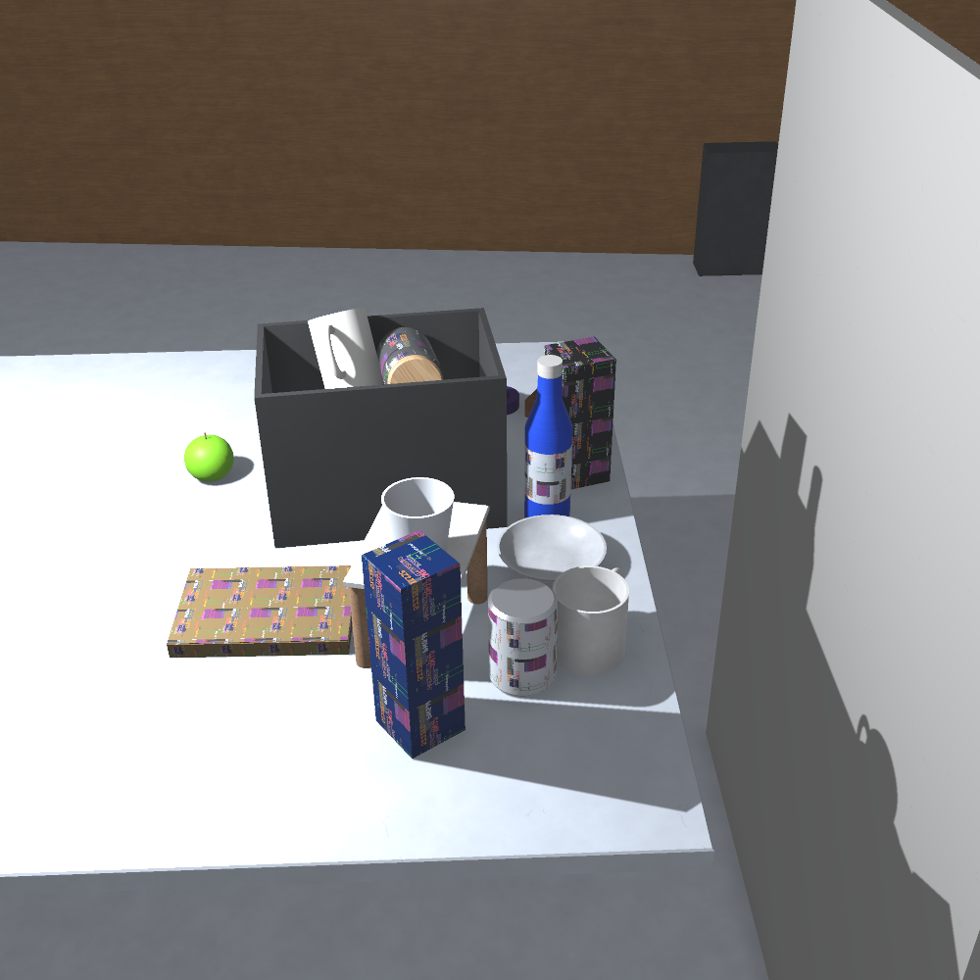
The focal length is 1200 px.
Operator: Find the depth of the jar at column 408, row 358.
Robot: Roughly 1.46m.
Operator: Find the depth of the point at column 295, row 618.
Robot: Roughly 1.38m.
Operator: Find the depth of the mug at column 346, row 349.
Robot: Roughly 1.52m.
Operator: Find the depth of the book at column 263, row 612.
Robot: Roughly 1.39m.
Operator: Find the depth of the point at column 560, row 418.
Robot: Roughly 1.48m.
